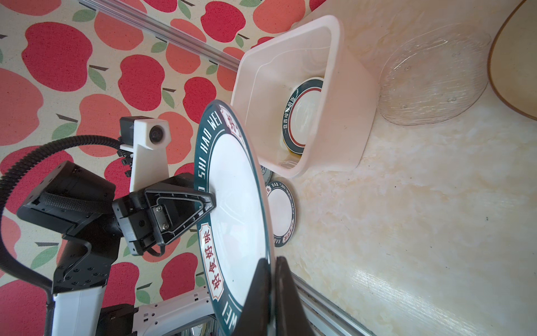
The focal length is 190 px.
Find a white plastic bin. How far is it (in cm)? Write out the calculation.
Position in the image: (308, 51)
Edge pixels: (277, 37), (341, 170)
Size in the image = √((341 − 277)² + (170 − 37)²) = 148 px
True size ≈ 27.2 cm
Depth = focal length × true size ÷ size in the image = 190 × 27.2 ÷ 148 = 34.9 cm
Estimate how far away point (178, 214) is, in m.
0.225
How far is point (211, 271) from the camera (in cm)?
20.4
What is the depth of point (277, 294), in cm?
7.0
